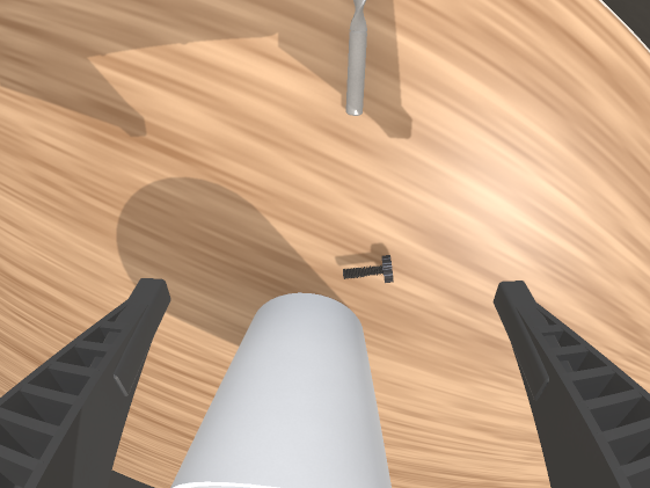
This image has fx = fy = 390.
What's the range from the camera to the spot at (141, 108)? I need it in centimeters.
~13.8 cm
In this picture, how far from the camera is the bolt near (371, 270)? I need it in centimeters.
~16.6 cm
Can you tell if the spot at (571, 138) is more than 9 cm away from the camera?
yes
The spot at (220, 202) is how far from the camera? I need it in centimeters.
~16.0 cm
